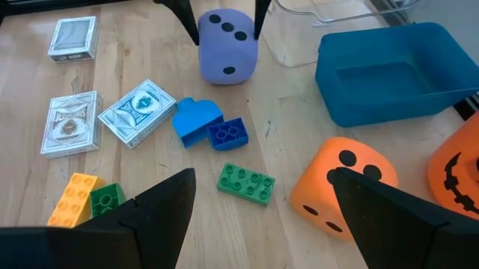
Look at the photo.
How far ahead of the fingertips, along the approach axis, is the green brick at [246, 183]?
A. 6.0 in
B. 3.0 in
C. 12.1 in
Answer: A
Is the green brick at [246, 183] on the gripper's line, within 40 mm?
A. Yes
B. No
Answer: B
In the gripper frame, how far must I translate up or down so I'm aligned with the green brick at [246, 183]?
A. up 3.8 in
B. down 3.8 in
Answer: B
